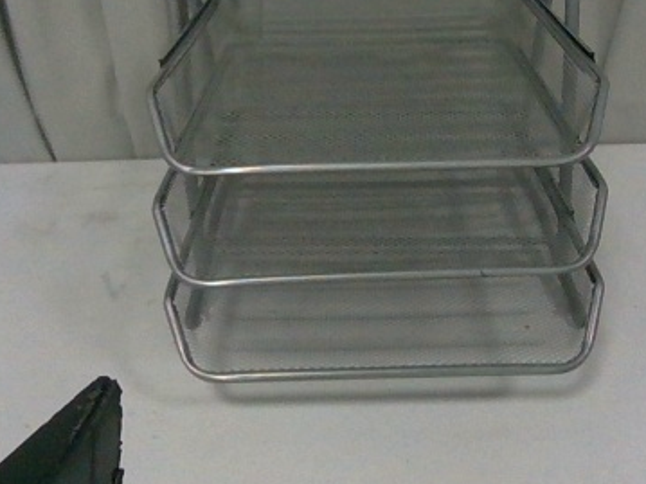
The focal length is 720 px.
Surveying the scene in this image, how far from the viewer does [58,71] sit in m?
0.69

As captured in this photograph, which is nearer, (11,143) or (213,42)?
(213,42)

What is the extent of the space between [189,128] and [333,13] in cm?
27.8

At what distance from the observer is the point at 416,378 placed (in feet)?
1.55

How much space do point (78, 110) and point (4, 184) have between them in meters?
0.11

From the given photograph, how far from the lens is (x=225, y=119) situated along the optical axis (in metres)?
0.55

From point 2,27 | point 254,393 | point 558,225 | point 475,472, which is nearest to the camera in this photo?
point 475,472

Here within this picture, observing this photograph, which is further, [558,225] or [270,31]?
[270,31]

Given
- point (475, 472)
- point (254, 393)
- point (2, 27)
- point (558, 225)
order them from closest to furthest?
point (475, 472)
point (254, 393)
point (558, 225)
point (2, 27)

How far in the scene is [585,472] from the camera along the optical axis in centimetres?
40.5

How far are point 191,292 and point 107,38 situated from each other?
281mm

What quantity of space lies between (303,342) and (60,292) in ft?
0.68

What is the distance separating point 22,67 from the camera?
0.68 metres

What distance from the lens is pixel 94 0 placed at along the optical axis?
64.8cm

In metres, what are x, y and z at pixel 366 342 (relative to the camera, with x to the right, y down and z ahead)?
(0.030, 0.070, 0.505)

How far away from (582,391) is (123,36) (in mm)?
490

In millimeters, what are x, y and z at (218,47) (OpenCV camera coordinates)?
(-85, -159, 580)

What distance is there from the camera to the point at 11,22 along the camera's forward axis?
25.68 inches

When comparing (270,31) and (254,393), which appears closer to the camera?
(254,393)

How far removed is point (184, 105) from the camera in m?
0.46

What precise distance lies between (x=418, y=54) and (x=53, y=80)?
1.164 ft

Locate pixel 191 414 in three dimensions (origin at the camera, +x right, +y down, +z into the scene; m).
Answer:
(-0.082, 0.108, 0.453)

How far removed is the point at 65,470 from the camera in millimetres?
82
